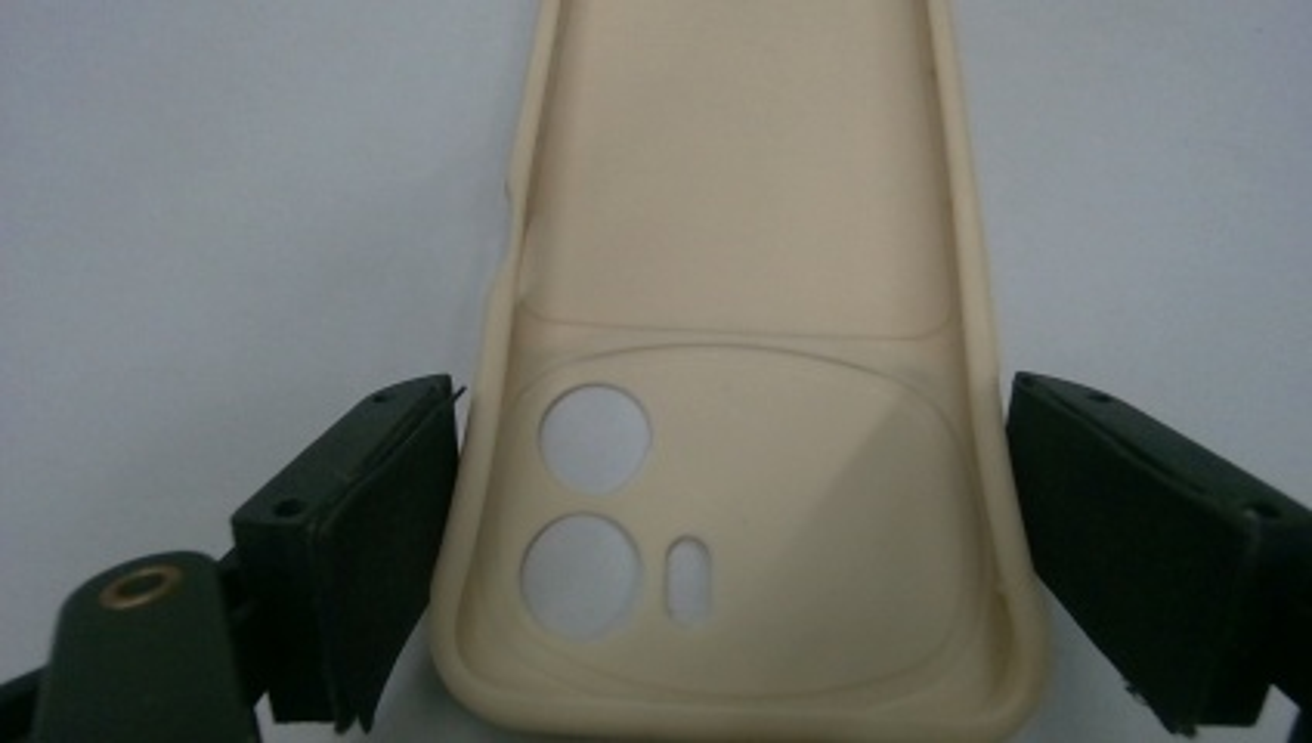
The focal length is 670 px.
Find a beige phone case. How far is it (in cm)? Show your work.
Pixel: (744, 311)
Edge pixels: (481, 371), (997, 371)
Apparent size = 997 − 481 = 516 px
True size ≈ 7.4 cm
Depth = focal length × true size / apparent size = 670 × 7.4 / 516 = 9.6 cm
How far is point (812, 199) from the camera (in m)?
0.116
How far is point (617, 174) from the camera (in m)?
0.118
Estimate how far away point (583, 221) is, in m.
0.112
